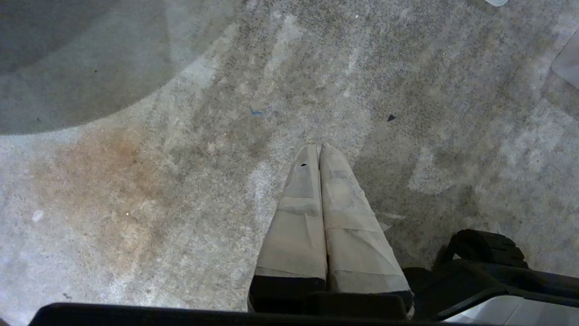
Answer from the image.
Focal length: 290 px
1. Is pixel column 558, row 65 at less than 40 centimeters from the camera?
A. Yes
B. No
B.
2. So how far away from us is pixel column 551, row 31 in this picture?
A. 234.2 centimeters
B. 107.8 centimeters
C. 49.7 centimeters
C.
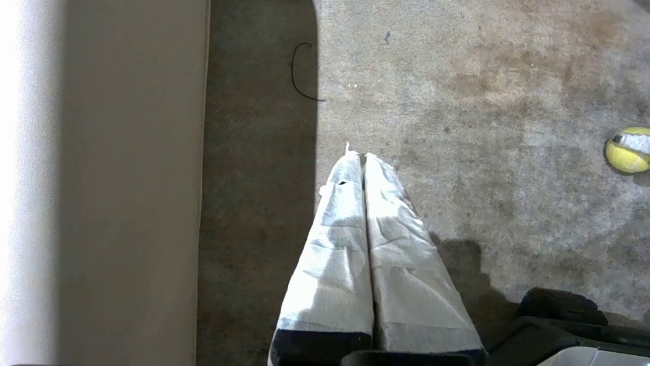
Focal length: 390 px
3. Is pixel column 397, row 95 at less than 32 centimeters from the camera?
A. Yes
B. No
B.
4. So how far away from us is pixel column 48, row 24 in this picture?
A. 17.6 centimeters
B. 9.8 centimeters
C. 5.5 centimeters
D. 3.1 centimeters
A.
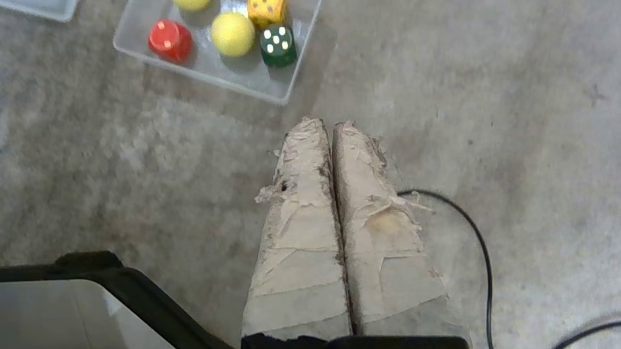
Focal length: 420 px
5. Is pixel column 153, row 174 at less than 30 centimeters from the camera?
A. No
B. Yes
A.
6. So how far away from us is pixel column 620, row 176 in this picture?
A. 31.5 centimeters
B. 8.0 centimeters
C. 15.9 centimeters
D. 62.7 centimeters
D.
